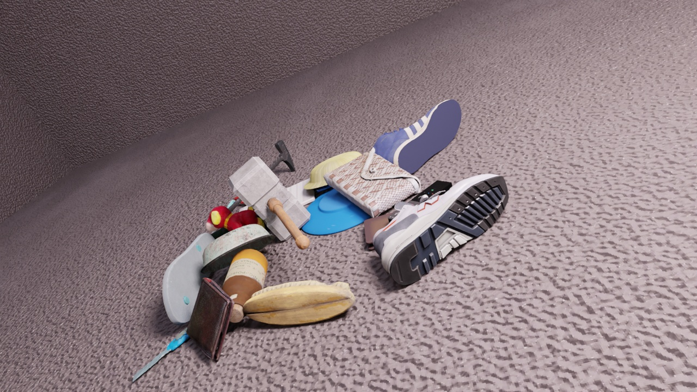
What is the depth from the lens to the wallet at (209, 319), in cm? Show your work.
Edges: (205, 277), (216, 361)
Physical size across the view ~ 13.8 cm
Size in pixels = sqrt((216 - 205)**2 + (361 - 277)**2) = 85 px
Focal length ~ 500 px
Depth = focal length * physical size / size in pixels = 500 * 13.8 / 85 = 81.2 cm
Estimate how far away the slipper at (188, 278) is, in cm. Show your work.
Edges: (204, 232), (176, 323)
Physical size across the view ~ 18.8 cm
Size in pixels = sqrt((204 - 176)**2 + (323 - 232)**2) = 95 px
Depth = focal length * physical size / size in pixels = 500 * 18.8 / 95 = 98.9 cm
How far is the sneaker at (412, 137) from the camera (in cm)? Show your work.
Edges: (376, 153), (460, 107)
Physical size across the view ~ 21.8 cm
Size in pixels = sqrt((460 - 376)**2 + (153 - 107)**2) = 96 px
Depth = focal length * physical size / size in pixels = 500 * 21.8 / 96 = 113.5 cm
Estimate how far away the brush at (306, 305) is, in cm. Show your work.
Edges: (243, 309), (354, 296)
Physical size across the view ~ 17.4 cm
Size in pixels = sqrt((354 - 243)**2 + (309 - 296)**2) = 112 px
Depth = focal length * physical size / size in pixels = 500 * 17.4 / 112 = 77.7 cm
